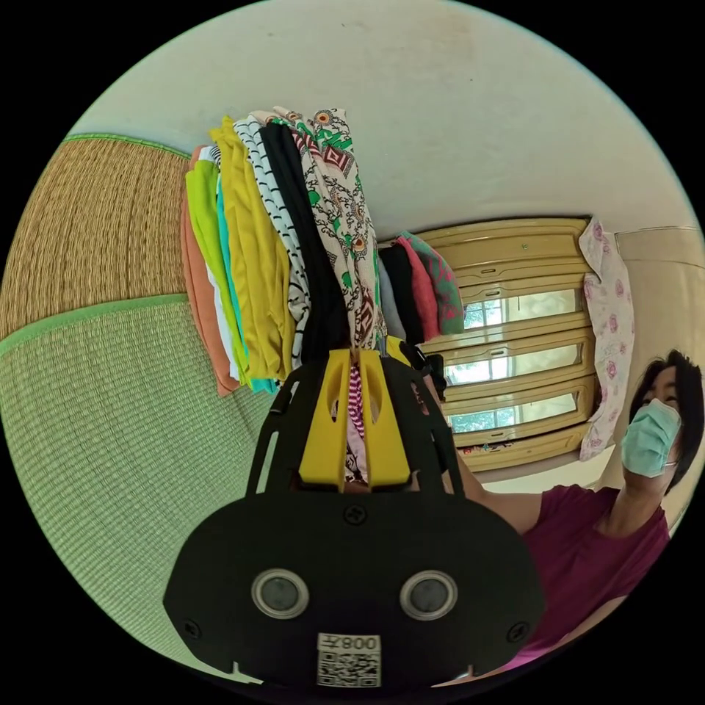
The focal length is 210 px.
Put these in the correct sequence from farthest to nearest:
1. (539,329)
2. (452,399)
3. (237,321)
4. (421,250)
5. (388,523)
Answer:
(452,399), (539,329), (421,250), (237,321), (388,523)

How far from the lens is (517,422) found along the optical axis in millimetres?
1569

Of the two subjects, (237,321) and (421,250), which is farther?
(421,250)

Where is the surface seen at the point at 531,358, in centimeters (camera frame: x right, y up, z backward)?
(149.8, -0.9, -138.6)

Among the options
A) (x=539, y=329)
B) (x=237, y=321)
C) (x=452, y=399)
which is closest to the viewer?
(x=237, y=321)

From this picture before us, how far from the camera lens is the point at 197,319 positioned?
12.00 inches

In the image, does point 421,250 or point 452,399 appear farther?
point 452,399

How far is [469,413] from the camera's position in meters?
1.75

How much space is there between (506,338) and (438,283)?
0.94m

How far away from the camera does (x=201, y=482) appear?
0.904 feet

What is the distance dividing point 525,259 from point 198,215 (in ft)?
6.21

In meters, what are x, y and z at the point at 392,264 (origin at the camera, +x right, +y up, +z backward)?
(0.190, 0.489, -1.020)

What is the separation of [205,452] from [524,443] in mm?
2449

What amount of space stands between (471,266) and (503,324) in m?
0.53

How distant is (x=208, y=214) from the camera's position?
0.802ft

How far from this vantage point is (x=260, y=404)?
45.8 centimetres

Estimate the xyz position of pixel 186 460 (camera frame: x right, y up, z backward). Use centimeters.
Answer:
(-30.5, -18.4, -26.3)

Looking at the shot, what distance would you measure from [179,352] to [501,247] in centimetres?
189.4

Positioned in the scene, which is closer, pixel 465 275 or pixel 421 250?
pixel 421 250

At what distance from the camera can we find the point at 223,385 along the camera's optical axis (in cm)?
33.4

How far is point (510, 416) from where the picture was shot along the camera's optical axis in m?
1.59

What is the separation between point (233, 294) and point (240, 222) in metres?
0.11

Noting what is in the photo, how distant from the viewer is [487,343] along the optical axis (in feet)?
4.91
